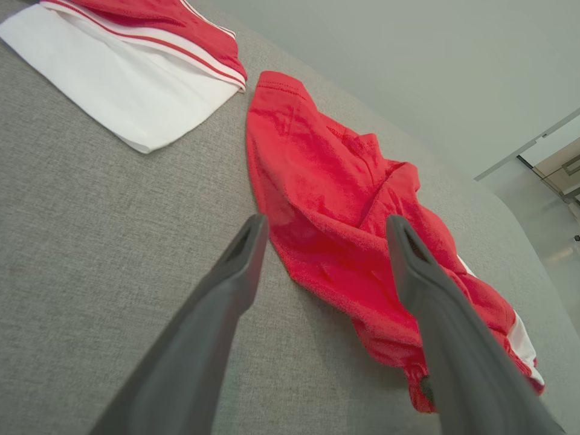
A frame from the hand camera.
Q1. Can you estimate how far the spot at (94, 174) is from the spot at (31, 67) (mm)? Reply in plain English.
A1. roughly 81 mm

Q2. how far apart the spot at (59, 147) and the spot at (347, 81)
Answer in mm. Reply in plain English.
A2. ~675 mm

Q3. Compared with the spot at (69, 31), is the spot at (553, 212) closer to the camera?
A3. no

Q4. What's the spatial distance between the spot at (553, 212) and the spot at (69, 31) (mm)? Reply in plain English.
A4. My estimate is 3500 mm.

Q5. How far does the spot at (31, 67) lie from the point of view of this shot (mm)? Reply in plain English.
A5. Looks like 177 mm.

